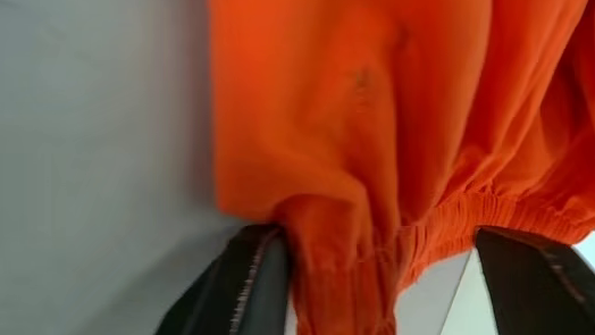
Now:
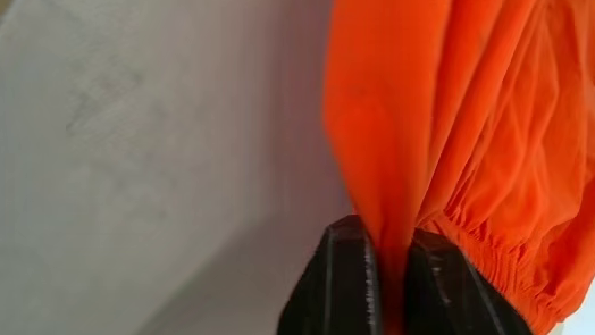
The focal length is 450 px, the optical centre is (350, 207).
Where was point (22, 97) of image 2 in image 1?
out of view
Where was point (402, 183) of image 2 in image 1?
moved
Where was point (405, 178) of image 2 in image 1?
moved
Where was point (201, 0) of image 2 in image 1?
out of view
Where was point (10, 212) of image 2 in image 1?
out of view
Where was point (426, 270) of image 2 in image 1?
on the gripper
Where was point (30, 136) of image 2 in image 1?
out of view
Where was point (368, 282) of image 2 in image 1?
on the gripper
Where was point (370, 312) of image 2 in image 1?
on the gripper
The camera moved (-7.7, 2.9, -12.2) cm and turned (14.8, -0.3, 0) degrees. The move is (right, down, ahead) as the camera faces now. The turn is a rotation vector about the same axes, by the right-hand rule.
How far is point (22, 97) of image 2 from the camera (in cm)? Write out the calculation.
Same point in image 1: out of view, so can't triangulate
Depth by eye ≈ 6.2 cm
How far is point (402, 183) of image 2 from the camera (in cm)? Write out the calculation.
Same point in image 1: it moved, so can't triangulate
Depth by eye ≈ 8.1 cm
